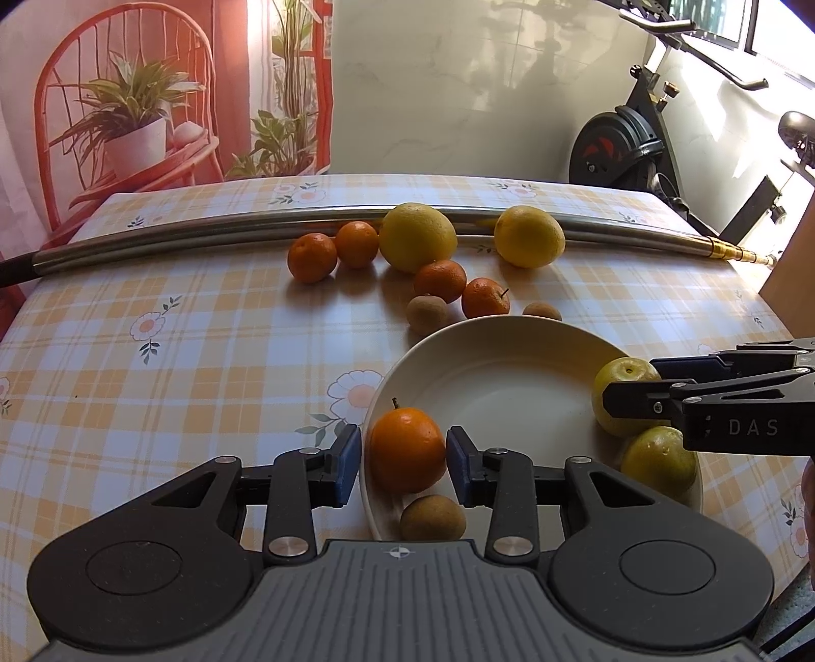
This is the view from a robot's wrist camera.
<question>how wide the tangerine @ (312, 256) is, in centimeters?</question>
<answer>I'd estimate 4 cm.</answer>
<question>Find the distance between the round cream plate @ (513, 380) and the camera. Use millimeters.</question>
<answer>Close to 231 mm.</answer>
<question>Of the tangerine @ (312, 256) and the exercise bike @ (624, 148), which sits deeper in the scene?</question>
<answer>My answer is the exercise bike.</answer>
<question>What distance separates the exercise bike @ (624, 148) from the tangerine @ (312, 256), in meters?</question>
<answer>roughly 1.21 m</answer>
